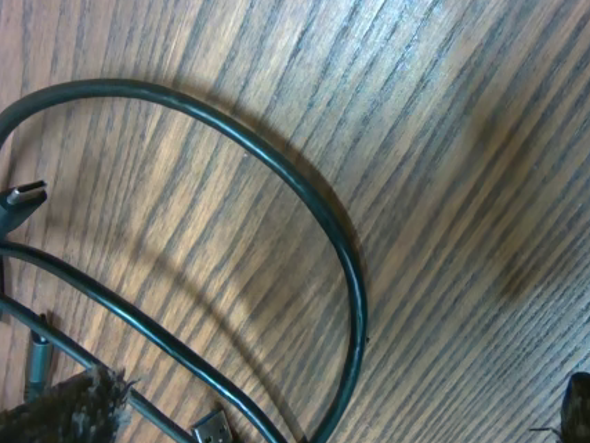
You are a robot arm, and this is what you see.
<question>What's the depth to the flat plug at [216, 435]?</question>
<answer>The camera is 0.167 metres from the flat plug at [216, 435].</answer>
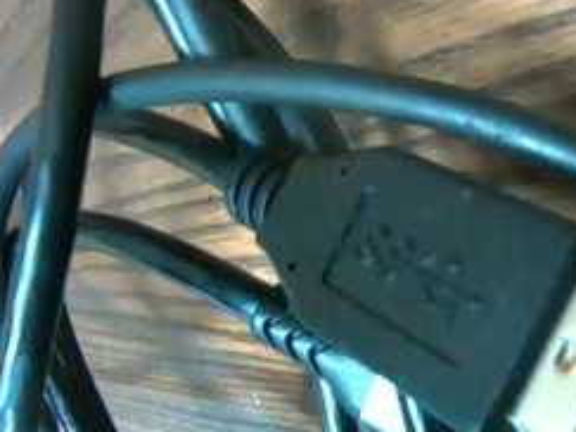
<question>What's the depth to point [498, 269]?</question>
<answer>The camera is 0.062 metres from point [498, 269].</answer>
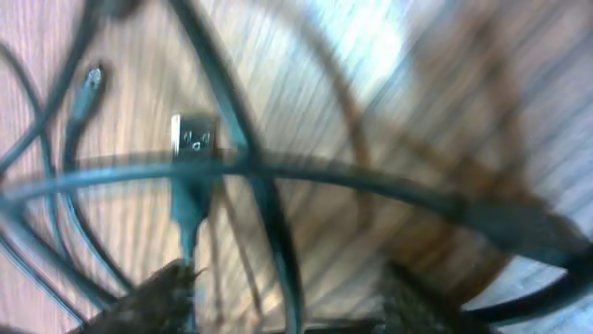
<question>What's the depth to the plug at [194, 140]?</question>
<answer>The camera is 0.110 metres from the plug at [194, 140].</answer>
